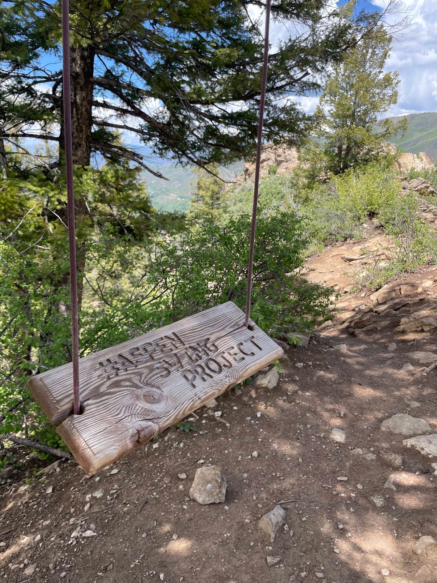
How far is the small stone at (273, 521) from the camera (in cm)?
219.7
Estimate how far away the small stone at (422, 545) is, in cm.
187.3
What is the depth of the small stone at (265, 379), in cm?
368.9
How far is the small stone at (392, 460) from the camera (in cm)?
254.5
